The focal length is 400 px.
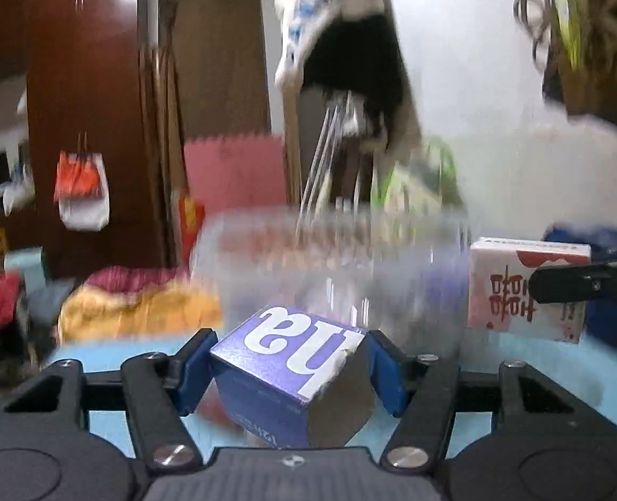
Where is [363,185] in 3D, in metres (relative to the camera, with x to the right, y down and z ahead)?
(0.244, -0.286, 1.724)

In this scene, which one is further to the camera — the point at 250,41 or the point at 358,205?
the point at 250,41

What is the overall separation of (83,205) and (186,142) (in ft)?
2.971

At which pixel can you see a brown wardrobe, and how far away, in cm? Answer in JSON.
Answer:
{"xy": [88, 95], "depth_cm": 198.8}

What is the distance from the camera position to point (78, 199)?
208.0cm

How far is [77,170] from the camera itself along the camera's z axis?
2031 mm

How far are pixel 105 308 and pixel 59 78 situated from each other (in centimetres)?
173.0

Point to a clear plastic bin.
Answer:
(332, 254)

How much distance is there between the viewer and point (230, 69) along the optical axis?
8.761ft

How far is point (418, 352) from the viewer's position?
0.303m

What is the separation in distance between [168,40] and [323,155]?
1.601m

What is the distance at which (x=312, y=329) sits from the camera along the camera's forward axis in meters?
0.140

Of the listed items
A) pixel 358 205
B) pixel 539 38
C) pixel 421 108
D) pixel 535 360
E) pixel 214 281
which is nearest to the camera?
pixel 214 281

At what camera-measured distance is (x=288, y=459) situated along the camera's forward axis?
0.198ft

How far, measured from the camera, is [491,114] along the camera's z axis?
958 millimetres

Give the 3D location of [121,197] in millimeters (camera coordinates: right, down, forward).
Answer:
(-1134, -325, 2201)

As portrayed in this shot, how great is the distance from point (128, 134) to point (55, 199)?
619 millimetres

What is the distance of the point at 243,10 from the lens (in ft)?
8.448

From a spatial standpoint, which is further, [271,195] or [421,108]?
[271,195]
